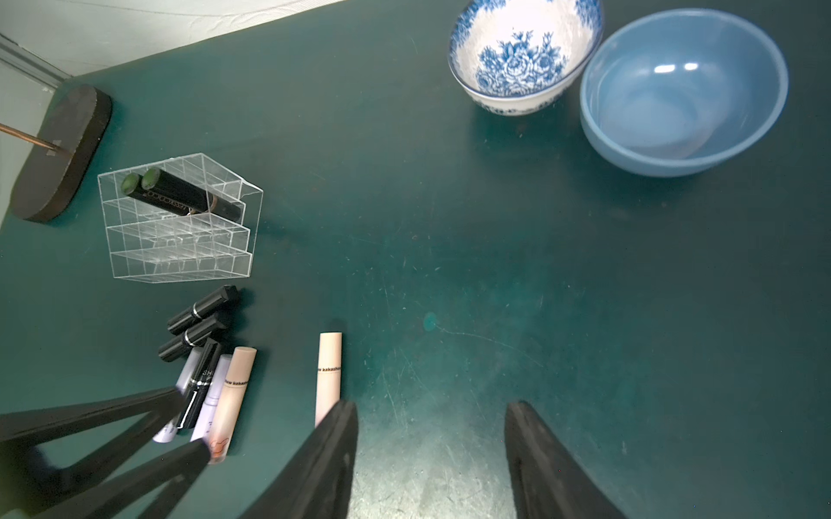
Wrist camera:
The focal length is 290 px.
Say whether the arm needs to shift left or right to align with the plain blue bowl at pixel column 685, row 85.
=> right
I need the distance from the fingertips to the blue-and-white bowl at pixel column 523, row 46. Report lengths in inches. Number only.
=> 11.9
how far ahead along the gripper direction is the plain blue bowl at pixel column 685, row 85
Report lengths in inches. Number only.
=> 8.0
